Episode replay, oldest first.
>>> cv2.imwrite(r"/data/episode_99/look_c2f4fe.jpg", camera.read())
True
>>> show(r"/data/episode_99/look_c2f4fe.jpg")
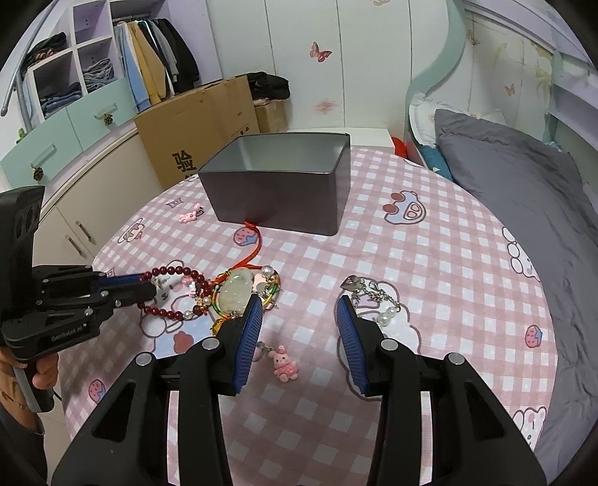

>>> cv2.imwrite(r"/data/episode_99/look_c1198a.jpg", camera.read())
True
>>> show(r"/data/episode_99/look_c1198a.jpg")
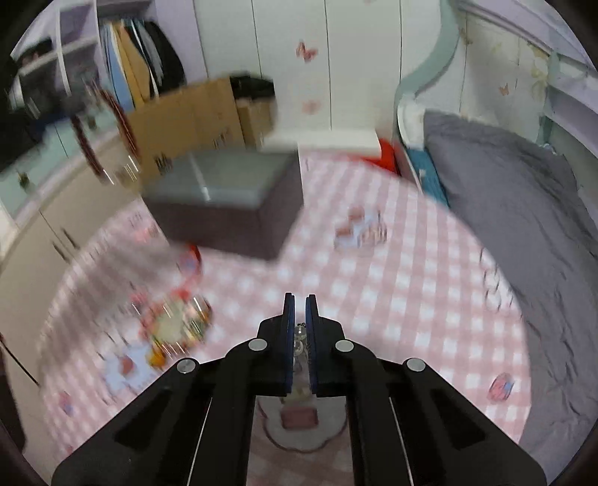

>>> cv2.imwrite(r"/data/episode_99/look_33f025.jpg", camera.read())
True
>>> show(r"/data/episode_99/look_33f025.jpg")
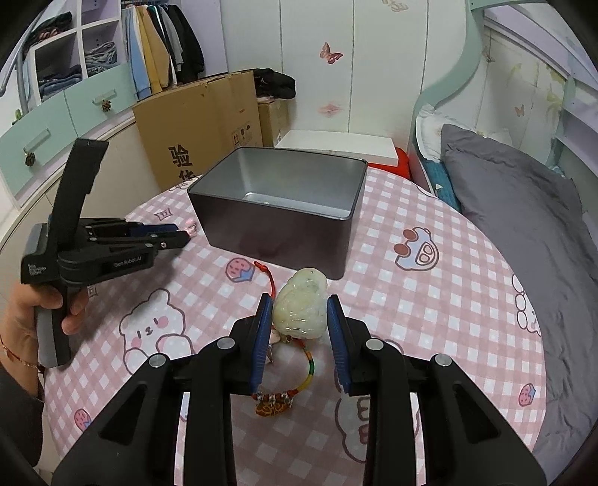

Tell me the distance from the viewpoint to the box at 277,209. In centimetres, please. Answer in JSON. {"result_cm": 15.9}
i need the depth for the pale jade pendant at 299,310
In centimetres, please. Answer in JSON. {"result_cm": 11.6}
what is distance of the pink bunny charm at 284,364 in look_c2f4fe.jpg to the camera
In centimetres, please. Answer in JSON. {"result_cm": 13.9}
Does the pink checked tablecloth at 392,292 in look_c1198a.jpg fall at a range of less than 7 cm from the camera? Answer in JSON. {"result": false}
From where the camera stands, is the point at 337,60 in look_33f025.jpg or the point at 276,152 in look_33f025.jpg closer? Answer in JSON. {"result": "point at 276,152 in look_33f025.jpg"}
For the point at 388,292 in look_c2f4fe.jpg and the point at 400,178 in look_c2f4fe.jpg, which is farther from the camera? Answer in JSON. {"result": "point at 400,178 in look_c2f4fe.jpg"}
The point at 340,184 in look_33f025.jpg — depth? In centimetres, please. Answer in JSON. {"result_cm": 23.2}
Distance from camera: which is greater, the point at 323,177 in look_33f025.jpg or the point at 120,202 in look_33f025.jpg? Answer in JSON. {"result": "point at 120,202 in look_33f025.jpg"}
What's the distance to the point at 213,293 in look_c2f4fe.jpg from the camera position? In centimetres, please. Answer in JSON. {"result_cm": 18.8}
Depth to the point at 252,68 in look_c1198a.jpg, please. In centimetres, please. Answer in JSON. {"result_cm": 105.2}
